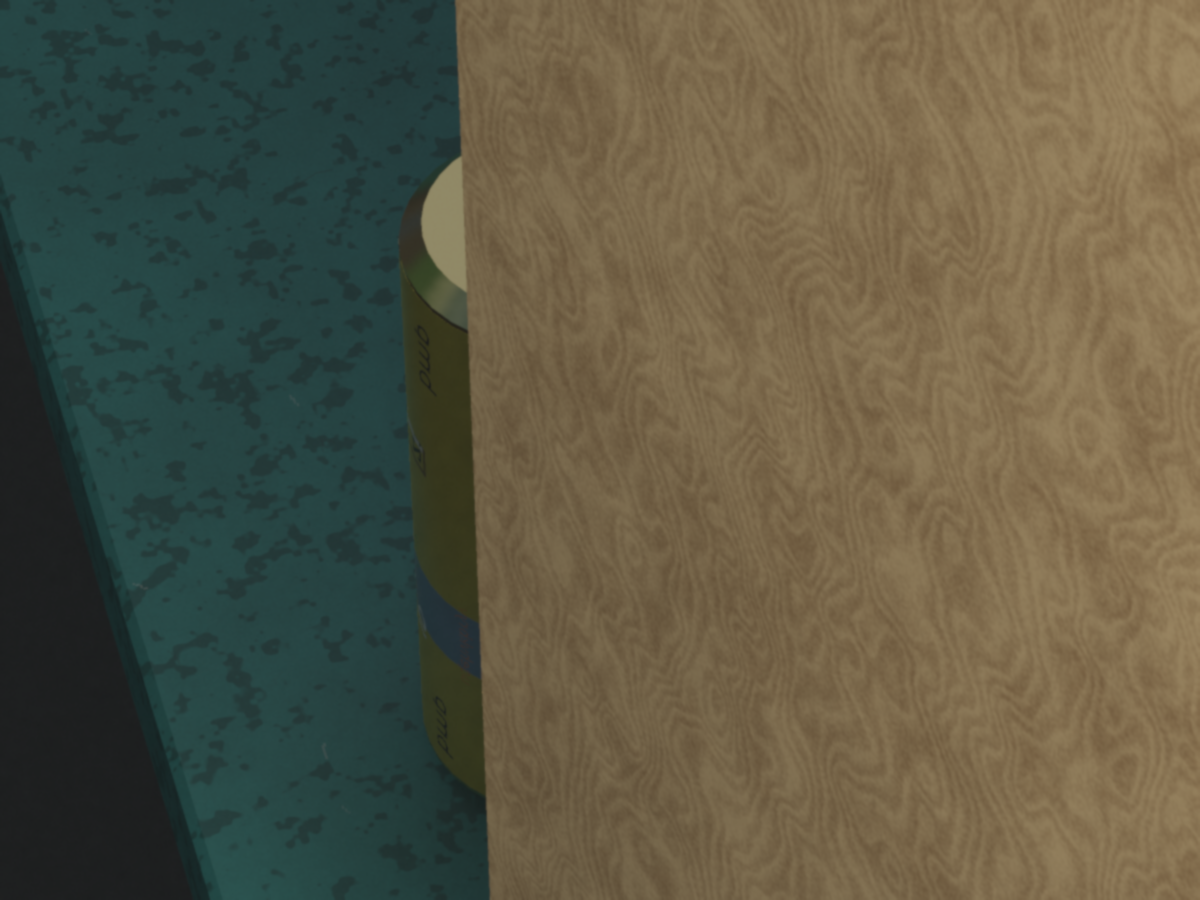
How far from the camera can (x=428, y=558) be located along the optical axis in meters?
0.947

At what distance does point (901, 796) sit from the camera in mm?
630

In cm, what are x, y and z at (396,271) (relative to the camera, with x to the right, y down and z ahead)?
(-4.2, -3.7, 108.1)

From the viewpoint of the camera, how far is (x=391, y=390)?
105.9 centimetres

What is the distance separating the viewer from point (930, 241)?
56.1 cm

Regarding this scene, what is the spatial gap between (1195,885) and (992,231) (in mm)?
74

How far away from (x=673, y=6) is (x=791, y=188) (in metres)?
0.028

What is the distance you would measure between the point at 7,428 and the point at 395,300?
40.74 inches

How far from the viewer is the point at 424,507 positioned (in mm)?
938

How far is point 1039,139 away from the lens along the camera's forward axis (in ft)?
1.728

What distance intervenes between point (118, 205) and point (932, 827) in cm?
50.0

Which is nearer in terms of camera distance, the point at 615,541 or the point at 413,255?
the point at 615,541

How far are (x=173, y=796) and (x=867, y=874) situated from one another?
0.369 metres

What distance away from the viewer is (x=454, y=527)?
3.052 feet

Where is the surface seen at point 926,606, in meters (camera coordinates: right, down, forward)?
(0.037, 0.018, 0.600)

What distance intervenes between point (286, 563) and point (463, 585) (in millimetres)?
95

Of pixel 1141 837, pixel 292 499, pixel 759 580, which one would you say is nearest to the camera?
pixel 1141 837

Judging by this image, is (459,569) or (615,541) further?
(459,569)

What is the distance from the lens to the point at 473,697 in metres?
0.962

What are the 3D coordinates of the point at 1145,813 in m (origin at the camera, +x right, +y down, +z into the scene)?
(0.058, 0.039, 0.565)

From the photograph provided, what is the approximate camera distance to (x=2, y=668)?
2.007 m

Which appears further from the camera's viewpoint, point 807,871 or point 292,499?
point 292,499

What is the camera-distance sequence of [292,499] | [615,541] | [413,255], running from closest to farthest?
[615,541] < [413,255] < [292,499]
